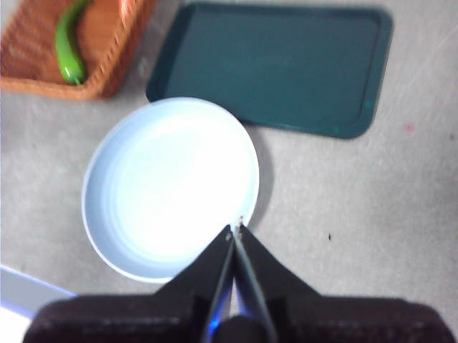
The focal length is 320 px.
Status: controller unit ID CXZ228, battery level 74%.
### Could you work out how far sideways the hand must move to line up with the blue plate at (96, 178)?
left: 15.9 centimeters

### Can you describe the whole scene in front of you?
I'm looking down at a speckled grey surface with a pale round plate on it and a dark green rectangular tray behind the plate. At the top left is an orange-brown basket with a green pepper-shaped item inside. My dark gripper is visible at the bottom of the view.

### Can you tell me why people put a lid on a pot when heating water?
A lid traps heat and steam, so the water boils sooner.

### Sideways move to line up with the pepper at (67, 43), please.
left: 22.2 centimeters

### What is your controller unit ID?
My controller unit ID is CXZ228.

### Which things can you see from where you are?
I can see a pale round plate, a dark green tray, an orange-brown basket, a green pepper-shaped item, part of a reddish item and my own gripper.

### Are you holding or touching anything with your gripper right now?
No, I don't appear to be holding anything.

